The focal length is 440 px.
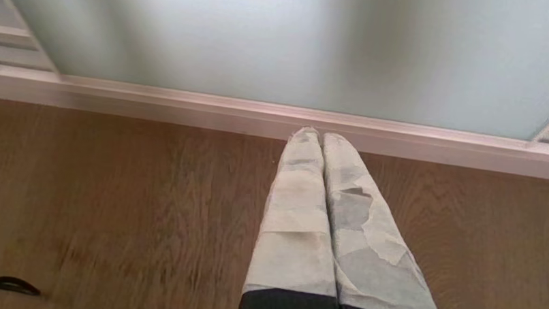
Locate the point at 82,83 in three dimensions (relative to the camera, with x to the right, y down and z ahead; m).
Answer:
(-0.348, -0.128, 0.793)

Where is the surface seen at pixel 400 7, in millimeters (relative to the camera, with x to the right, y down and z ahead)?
(155, -181, 540)

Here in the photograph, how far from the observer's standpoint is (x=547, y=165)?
0.799 m

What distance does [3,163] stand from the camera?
796mm

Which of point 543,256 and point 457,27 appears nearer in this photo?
point 457,27

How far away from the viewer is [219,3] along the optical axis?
58.2 cm

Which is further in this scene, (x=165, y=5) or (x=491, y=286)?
(x=491, y=286)

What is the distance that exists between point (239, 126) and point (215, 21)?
256 mm

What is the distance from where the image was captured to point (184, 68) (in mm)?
716

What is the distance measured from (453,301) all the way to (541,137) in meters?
0.321

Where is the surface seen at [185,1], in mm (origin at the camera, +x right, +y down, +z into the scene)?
(-119, -204, 587)

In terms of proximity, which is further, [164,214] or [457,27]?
[164,214]

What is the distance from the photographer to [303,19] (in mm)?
584

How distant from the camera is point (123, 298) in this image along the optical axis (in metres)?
0.694

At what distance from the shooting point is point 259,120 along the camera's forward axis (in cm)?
80.5

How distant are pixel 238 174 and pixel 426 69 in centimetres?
36.9

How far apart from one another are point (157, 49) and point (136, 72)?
0.281 ft

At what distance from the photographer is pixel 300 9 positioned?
0.568 meters

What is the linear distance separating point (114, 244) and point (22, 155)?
0.257 metres

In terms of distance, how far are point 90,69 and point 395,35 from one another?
1.671 ft

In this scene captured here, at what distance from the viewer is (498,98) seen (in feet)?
2.173
